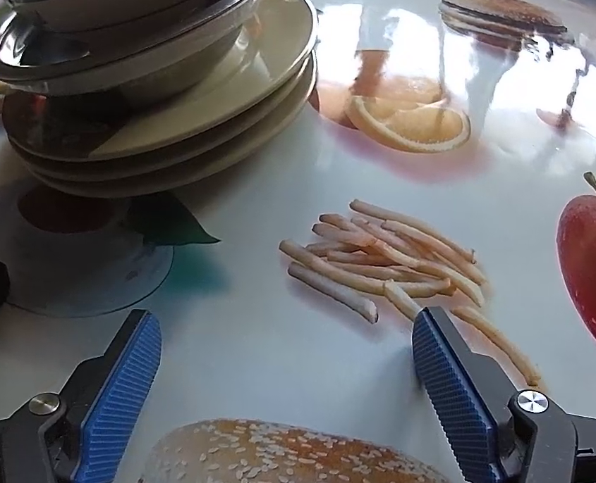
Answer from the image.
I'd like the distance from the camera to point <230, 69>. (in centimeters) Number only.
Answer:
16.0
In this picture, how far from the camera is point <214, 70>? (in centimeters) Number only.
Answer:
15.6
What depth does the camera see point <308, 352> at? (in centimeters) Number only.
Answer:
12.6
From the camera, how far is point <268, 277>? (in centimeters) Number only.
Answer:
14.0
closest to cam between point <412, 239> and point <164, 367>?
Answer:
point <164, 367>
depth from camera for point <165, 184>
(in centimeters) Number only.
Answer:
14.4
